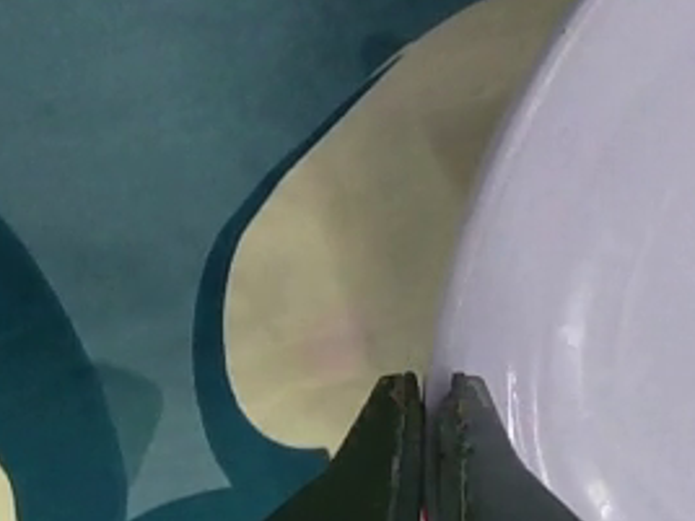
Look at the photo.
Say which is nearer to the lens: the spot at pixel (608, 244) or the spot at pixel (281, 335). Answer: The spot at pixel (608, 244) is closer to the camera.
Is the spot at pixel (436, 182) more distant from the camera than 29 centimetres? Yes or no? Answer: no
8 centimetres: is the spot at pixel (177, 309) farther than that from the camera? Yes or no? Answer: yes
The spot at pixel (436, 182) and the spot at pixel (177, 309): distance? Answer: Around 5 centimetres.
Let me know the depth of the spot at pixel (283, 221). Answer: Estimated at 18 centimetres.
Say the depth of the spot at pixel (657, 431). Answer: I'd say 18 centimetres.
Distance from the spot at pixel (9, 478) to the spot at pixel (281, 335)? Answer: Roughly 6 centimetres in a straight line.
